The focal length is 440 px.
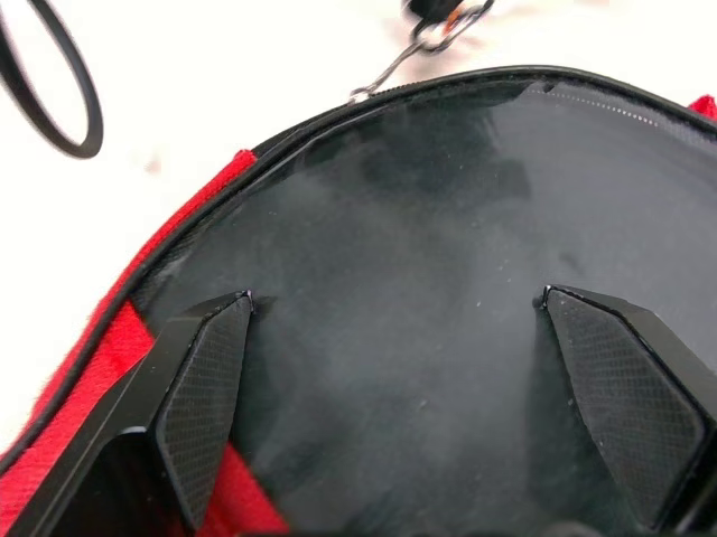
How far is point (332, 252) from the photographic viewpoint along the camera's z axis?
0.352 ft

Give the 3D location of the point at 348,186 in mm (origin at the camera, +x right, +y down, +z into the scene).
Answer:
(-1, -21, 113)

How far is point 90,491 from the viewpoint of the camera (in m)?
0.054

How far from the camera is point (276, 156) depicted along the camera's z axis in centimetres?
11.3

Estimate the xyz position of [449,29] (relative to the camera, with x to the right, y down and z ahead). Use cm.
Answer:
(3.5, -8.7, 15.9)

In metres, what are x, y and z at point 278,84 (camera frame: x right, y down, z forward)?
(-0.027, -0.066, 0.158)

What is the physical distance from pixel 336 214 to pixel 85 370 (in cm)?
6.6

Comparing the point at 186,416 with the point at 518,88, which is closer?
the point at 186,416

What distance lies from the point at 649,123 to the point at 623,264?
0.046 metres

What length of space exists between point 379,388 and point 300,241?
3.9cm

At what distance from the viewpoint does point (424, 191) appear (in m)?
0.114

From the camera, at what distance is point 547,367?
0.320 ft

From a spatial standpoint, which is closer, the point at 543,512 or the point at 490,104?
the point at 543,512

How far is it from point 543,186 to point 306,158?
6.3 centimetres

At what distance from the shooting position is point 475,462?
3.49 inches

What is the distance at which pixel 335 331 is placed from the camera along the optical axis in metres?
0.100

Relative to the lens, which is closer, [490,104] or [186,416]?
[186,416]

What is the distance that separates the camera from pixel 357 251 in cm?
10.8

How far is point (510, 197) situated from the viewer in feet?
0.375

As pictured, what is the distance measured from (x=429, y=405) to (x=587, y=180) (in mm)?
74

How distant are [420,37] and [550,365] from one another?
0.124 meters
